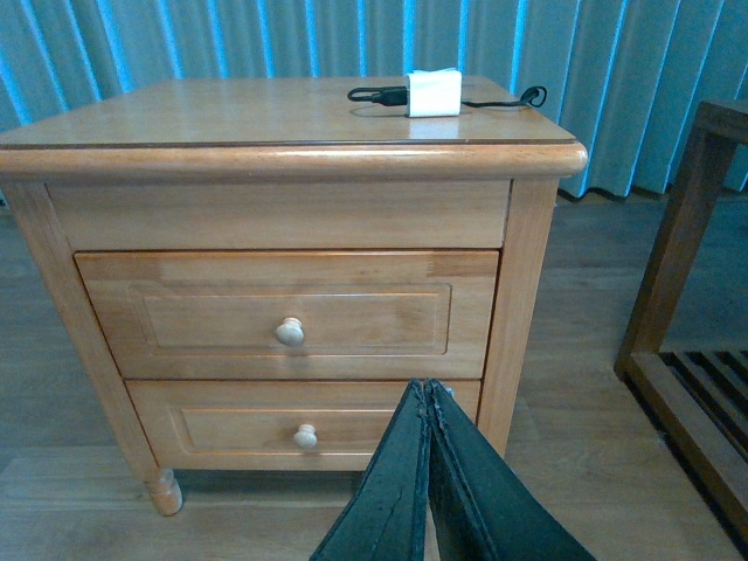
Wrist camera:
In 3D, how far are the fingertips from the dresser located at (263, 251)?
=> 31.9 cm
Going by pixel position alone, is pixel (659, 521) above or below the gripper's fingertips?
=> below
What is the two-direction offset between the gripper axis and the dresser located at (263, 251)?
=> left 10.4 cm, then down 10.4 cm
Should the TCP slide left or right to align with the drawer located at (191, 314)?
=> left
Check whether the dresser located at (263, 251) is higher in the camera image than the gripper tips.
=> yes
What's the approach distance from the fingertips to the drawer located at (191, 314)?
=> 28.2 cm
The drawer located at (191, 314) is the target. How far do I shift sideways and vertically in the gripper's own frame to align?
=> left 17.9 cm, then down 16.8 cm
